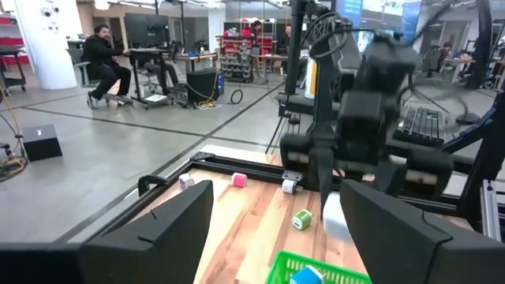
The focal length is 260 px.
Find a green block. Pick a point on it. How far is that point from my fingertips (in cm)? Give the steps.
Where the fingertips would meet: at (278, 188), depth ≈ 11.0 cm
Green block: at (301, 218), depth ≈ 54.3 cm
Forward = object depth - fingertip depth = 54.3 - 11.0 = 43.3 cm
Right of the fingertips ≈ 9.0 cm
Down from the fingertips ≈ 14.0 cm
Straight-line distance = sqrt(forward^2 + right^2 + down^2) = sqrt(43.3^2 + 9.0^2 + 14.0^2) = 46.4 cm
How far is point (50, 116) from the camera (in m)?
3.926
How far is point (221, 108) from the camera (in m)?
4.721
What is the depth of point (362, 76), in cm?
31.6
